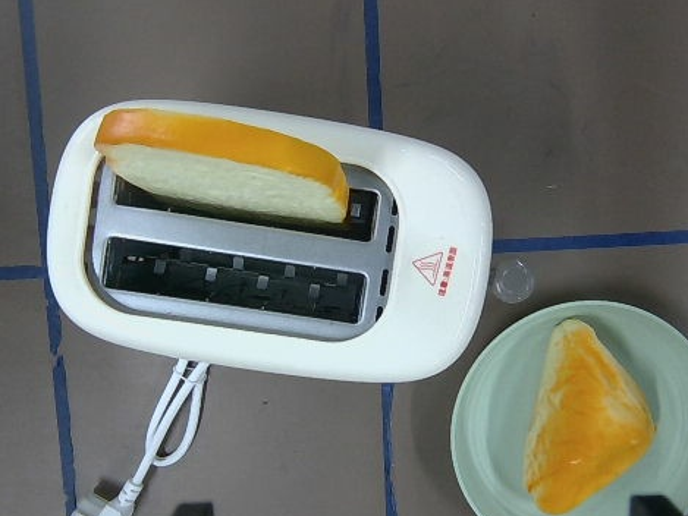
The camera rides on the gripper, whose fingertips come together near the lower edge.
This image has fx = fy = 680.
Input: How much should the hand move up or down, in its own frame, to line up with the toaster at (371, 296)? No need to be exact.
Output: 1 inch up.
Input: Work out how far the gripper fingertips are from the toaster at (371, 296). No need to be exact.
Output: 7 inches.
